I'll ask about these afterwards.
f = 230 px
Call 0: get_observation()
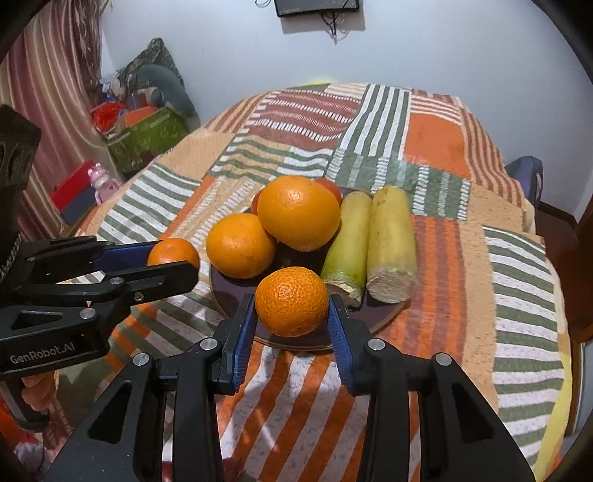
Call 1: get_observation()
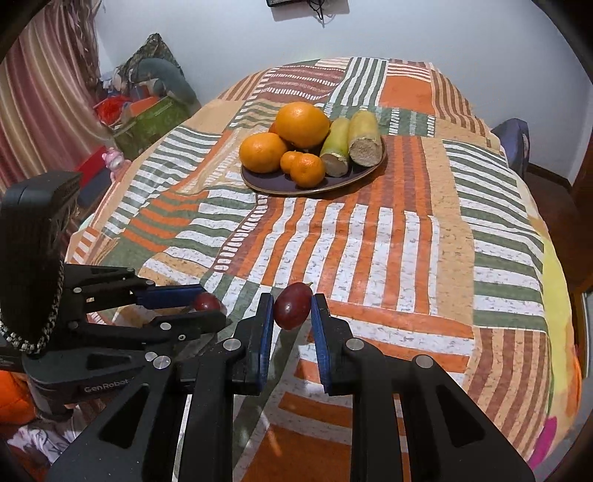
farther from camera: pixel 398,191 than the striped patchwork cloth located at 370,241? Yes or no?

Yes.

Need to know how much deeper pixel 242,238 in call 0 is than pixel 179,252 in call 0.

63 millimeters.

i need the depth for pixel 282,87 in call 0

1049 millimeters.

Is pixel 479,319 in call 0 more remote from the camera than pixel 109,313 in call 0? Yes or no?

Yes.

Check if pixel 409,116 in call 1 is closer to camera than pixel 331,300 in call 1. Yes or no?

No.

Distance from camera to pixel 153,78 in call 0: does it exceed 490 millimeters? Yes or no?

Yes.

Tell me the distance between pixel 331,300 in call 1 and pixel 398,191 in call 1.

139 millimeters.

